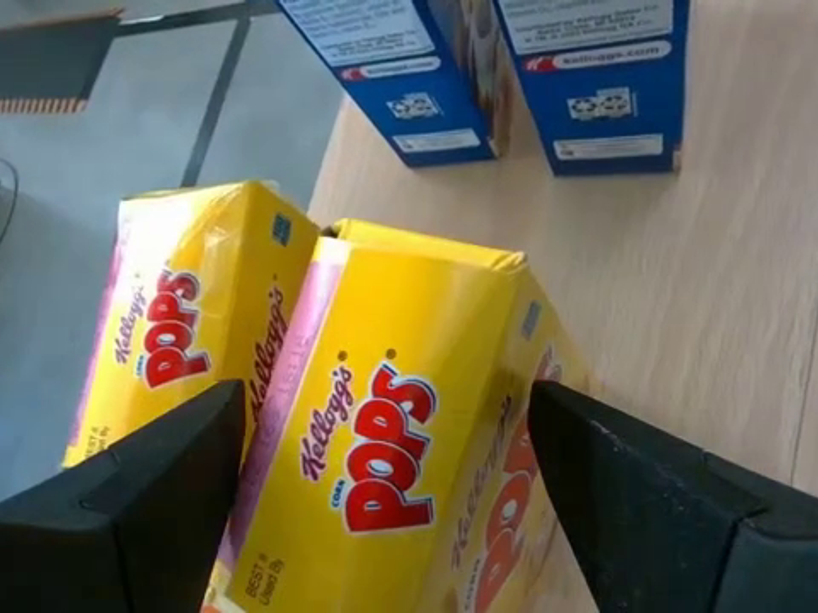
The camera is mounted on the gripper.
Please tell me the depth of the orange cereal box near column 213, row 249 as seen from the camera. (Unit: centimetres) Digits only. 11.8
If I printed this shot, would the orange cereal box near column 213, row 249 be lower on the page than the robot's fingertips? no
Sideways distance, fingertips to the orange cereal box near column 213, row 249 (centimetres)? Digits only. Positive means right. -3.8
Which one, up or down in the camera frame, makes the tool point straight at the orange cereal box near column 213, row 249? up
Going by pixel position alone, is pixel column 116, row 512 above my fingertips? no
